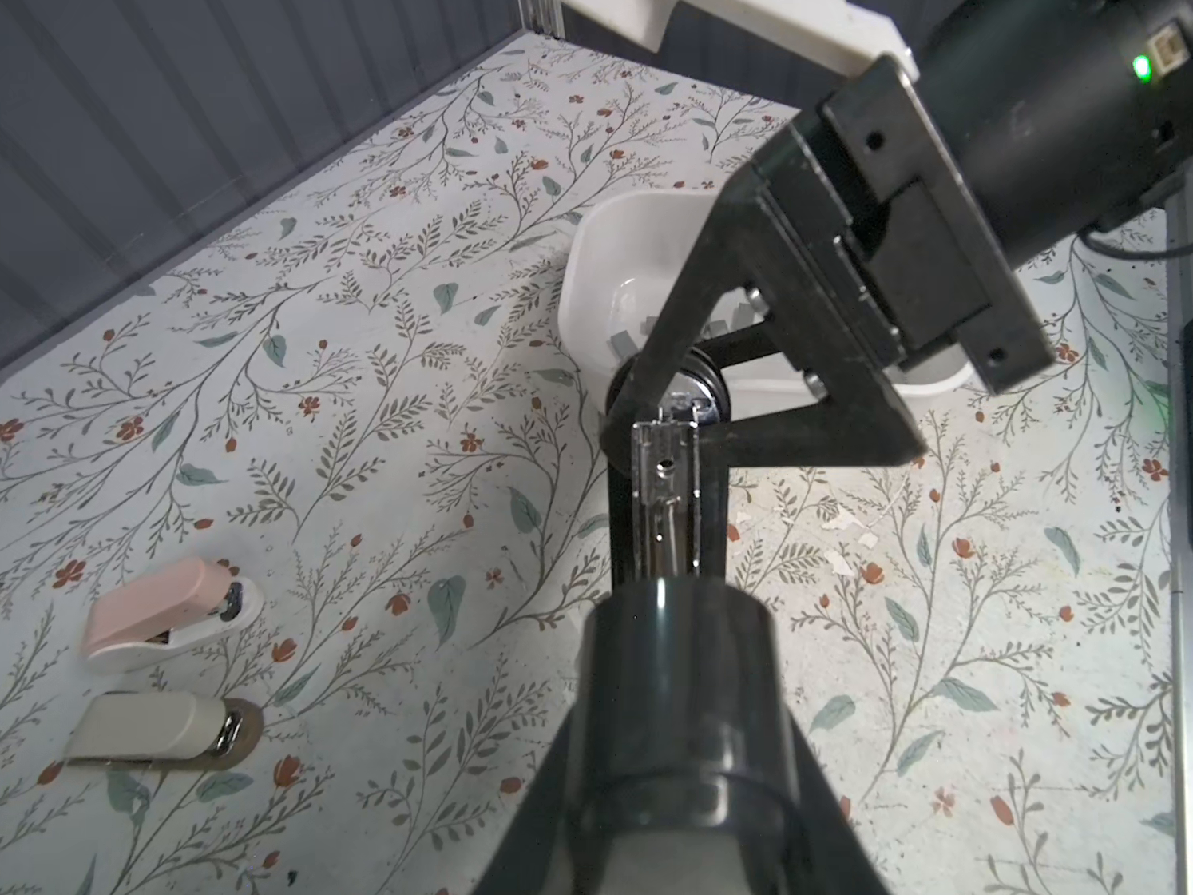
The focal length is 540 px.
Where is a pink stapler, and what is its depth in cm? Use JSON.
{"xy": [186, 605], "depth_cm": 24.9}
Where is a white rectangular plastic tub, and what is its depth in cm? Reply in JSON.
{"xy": [633, 241], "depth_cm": 39.7}
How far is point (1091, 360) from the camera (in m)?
0.387
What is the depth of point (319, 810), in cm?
23.7
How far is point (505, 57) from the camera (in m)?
0.618
